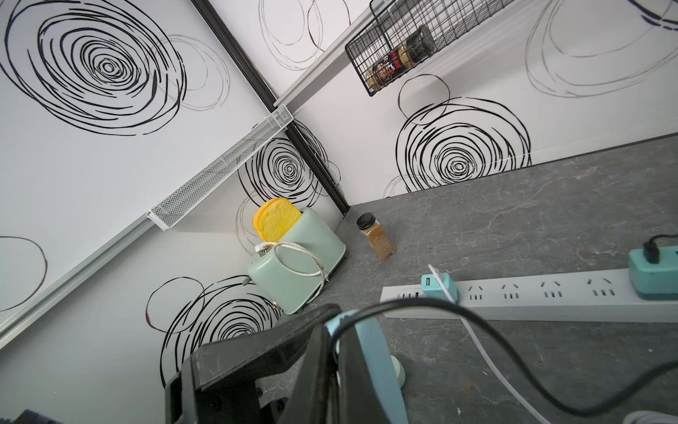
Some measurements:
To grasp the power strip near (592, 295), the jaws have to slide right.
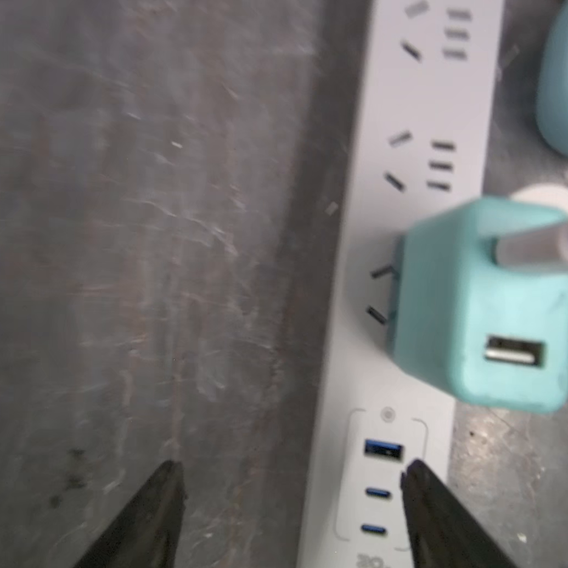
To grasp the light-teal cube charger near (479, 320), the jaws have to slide right.
